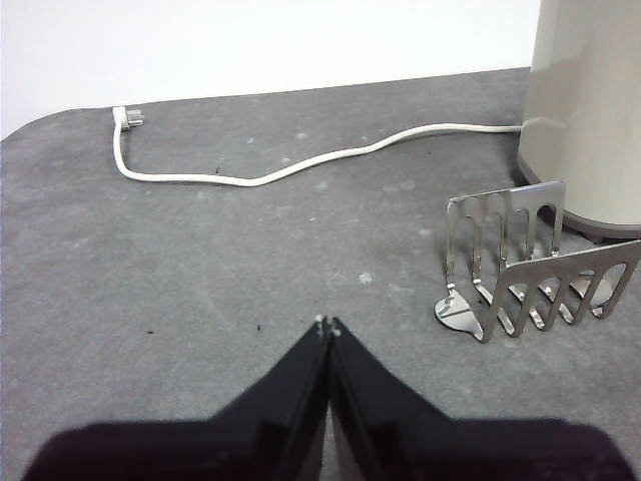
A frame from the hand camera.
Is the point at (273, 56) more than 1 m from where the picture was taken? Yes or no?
no
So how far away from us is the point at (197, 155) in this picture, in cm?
about 54.1 cm
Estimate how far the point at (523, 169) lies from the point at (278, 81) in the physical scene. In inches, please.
about 17.7 in
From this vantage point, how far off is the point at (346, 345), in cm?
about 11.1 cm
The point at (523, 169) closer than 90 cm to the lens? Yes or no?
yes
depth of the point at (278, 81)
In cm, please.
about 72.6 cm
